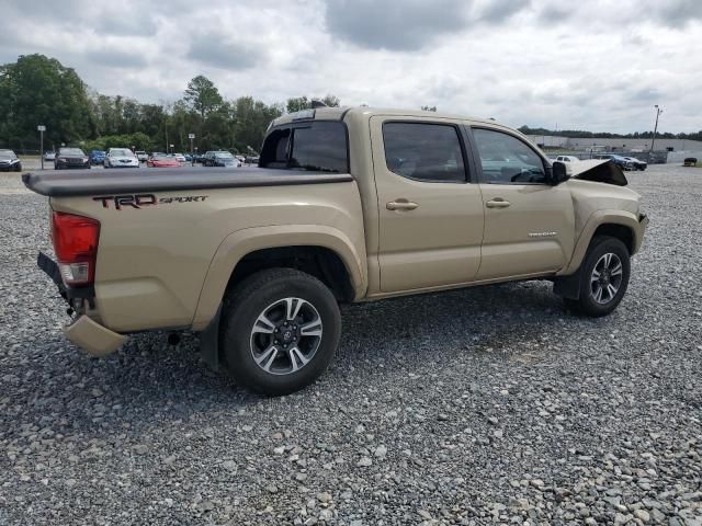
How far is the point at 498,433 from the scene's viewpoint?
3.30 m

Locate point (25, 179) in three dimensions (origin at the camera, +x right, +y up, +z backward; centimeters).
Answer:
(-200, 52, -341)

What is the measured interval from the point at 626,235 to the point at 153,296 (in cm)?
472

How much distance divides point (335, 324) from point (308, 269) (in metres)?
0.50

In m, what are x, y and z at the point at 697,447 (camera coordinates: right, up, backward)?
(1.99, -1.06, -3.19)

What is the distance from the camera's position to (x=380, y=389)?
3.88 meters

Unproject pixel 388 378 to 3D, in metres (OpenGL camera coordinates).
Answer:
(0.28, -0.85, -4.05)

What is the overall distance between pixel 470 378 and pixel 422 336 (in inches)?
35.2

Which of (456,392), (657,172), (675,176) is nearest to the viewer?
(456,392)

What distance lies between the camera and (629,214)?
5.43 meters

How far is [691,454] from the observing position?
123 inches

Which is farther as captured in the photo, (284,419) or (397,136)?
(397,136)

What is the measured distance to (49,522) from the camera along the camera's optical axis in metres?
2.49

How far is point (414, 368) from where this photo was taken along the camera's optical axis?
4227mm

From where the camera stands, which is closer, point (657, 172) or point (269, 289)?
point (269, 289)

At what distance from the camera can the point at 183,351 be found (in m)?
4.41

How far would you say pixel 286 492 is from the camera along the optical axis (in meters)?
2.74

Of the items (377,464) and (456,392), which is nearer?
(377,464)

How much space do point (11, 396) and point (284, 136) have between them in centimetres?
287

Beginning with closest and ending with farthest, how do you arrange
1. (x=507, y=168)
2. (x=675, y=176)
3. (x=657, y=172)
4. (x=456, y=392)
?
(x=456, y=392)
(x=507, y=168)
(x=675, y=176)
(x=657, y=172)

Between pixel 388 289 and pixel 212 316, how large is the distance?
4.39ft

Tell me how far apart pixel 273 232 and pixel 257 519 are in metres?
1.61

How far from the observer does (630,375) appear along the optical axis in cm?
415
